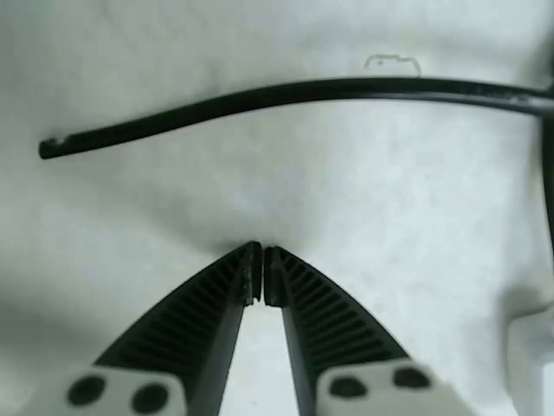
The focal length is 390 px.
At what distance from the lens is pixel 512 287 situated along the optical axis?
0.404 ft

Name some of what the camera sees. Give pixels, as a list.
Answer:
- loose black cable (259, 94)

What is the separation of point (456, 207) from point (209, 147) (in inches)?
2.79

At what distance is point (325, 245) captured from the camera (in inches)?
4.70

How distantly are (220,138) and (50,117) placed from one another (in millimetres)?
46

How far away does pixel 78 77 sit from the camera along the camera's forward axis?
10.0 centimetres

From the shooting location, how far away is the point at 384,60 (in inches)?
3.69

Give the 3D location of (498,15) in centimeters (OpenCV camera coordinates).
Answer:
(5.1, -4.2, 8.8)

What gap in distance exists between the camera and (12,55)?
0.324 ft

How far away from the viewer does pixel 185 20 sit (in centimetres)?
9.2

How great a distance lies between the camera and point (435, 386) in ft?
0.225

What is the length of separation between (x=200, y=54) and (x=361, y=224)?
2.51 inches

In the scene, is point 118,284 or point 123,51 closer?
point 123,51

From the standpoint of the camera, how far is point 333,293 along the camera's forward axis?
0.100m

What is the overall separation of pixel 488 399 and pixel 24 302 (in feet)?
0.561

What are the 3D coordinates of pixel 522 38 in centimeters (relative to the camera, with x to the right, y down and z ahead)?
(5.7, -3.8, 9.0)

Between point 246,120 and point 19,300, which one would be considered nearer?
point 246,120

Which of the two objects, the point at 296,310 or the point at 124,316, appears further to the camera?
the point at 124,316
